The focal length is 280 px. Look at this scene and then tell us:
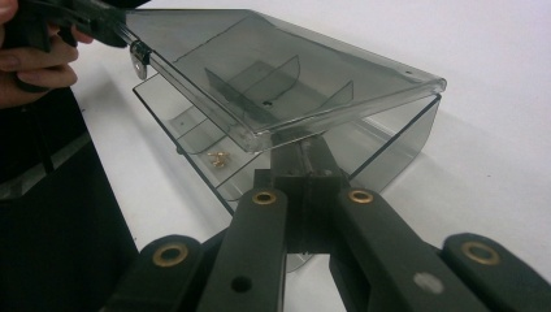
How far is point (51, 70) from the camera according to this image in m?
0.270

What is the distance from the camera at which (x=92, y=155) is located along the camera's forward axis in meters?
0.268

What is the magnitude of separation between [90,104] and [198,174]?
191 mm

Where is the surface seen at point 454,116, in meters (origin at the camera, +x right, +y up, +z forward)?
(0.122, 0.027, 0.191)

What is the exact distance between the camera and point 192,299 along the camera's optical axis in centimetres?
5.2

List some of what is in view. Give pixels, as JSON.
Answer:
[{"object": "hinged lid", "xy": [280, 83]}]

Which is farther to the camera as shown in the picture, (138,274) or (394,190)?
(394,190)

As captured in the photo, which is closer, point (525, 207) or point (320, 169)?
point (320, 169)

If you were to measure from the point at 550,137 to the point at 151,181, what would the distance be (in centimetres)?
26.6

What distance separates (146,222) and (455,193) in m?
0.196

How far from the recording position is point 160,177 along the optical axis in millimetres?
219

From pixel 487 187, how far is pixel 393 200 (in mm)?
52

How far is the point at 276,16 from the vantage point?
13.22 inches

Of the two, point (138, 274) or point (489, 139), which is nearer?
point (138, 274)

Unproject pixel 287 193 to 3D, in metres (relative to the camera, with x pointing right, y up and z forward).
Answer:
(0.004, -0.011, 0.082)

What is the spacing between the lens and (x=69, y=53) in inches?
10.59

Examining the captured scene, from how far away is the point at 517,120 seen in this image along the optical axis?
0.179m

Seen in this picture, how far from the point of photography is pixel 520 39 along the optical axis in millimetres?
222
